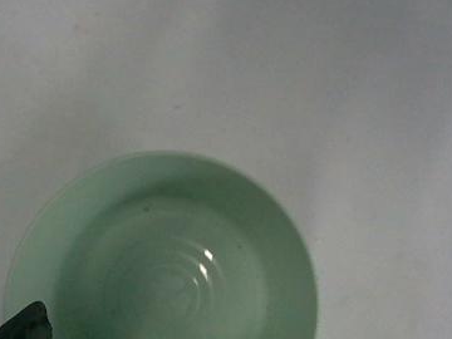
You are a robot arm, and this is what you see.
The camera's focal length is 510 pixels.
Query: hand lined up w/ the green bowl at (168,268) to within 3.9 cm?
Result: No.
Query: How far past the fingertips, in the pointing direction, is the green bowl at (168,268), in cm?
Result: Around 11.3 cm.
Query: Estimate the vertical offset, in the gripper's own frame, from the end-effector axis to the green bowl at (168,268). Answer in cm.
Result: Down: 7.0 cm.
